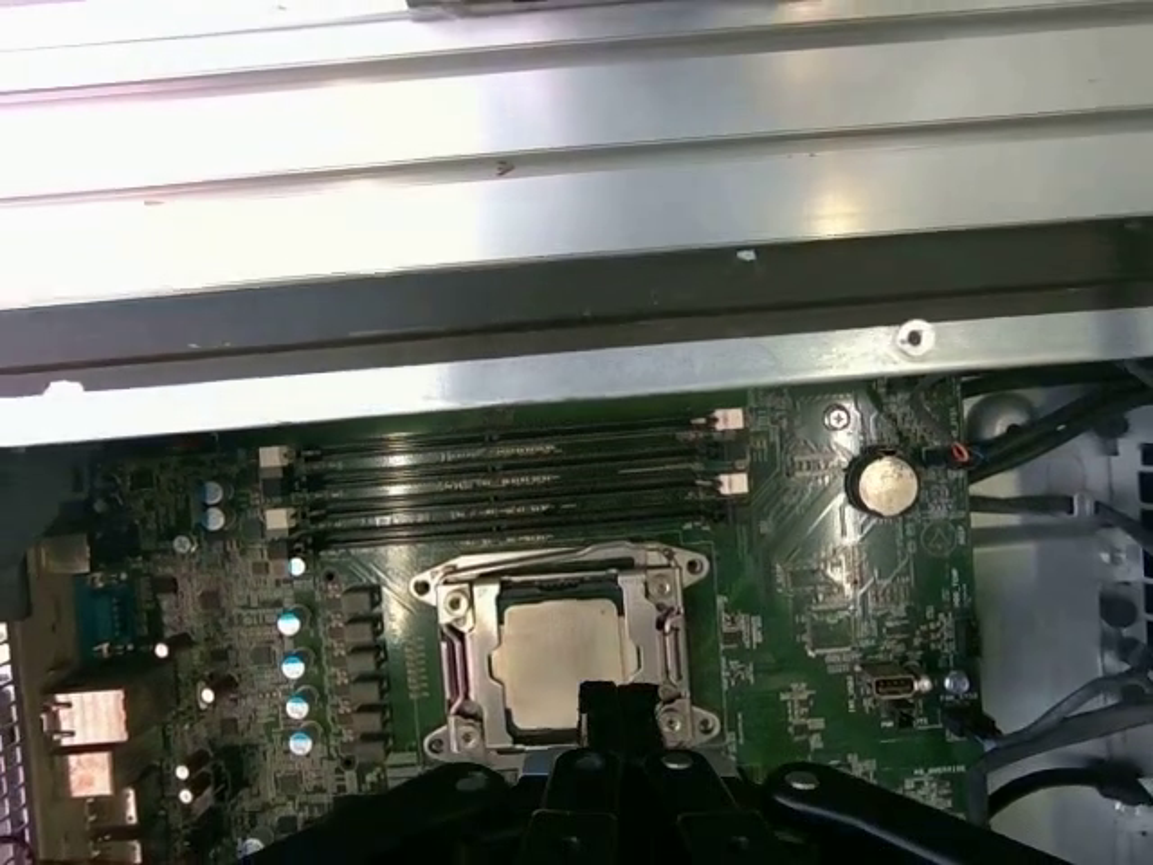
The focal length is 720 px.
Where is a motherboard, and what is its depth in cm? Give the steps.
Pixel: (317, 613)
Endpoints: (69, 656), (971, 590)
Size in pixels = √((971 − 69)² + (656 − 590)²) = 904 px
Real size ≈ 30.6 cm
Distance = focal length × real size ÷ size in pixels = 720 × 30.6 ÷ 904 = 24.4 cm
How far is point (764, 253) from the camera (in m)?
0.094
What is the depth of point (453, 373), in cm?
9.6
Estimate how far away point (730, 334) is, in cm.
9.6
